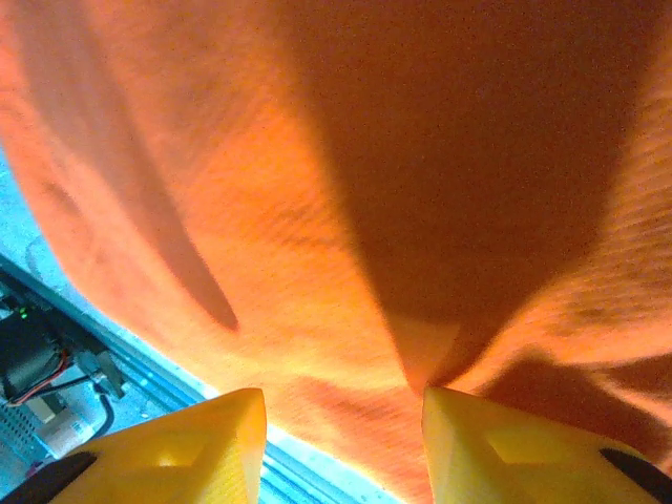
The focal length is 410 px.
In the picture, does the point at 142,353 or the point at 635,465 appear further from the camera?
the point at 142,353

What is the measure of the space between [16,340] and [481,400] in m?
0.405

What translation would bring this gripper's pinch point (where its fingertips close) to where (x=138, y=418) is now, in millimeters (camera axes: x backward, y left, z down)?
(-300, 194, 122)

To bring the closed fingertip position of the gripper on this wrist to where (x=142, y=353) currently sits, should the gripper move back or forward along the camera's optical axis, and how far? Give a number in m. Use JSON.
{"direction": "forward", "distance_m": 0.182}

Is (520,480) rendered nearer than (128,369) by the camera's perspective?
Yes

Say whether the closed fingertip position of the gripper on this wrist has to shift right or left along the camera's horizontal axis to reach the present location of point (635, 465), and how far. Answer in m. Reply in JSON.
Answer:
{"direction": "right", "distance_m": 0.042}

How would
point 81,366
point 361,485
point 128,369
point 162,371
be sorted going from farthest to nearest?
point 81,366, point 128,369, point 162,371, point 361,485

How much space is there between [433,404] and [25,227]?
0.308m

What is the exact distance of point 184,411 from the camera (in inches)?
3.10

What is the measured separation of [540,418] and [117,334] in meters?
0.288

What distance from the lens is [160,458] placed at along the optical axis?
73 mm

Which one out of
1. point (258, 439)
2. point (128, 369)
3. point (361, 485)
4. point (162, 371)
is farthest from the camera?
point (128, 369)

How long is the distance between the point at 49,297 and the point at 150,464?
0.365 m

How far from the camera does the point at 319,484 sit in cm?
20.9

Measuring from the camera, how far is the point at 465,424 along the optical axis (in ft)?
0.234

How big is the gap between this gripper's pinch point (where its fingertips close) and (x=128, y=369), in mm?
290

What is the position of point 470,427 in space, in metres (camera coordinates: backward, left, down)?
(-0.070, -0.023, 0.030)

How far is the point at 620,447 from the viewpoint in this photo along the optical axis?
0.064 meters

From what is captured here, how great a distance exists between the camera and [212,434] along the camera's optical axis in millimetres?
70

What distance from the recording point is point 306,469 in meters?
0.211

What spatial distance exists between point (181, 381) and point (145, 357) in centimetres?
3.8

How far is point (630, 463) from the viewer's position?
5.9cm

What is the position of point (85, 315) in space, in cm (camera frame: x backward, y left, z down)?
(-31.5, 19.5, 4.6)

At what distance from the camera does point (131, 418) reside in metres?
0.406

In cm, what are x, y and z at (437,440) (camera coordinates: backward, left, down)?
(-8.2, -2.0, 3.7)

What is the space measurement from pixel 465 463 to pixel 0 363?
0.406 m

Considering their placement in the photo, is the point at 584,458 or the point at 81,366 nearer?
the point at 584,458
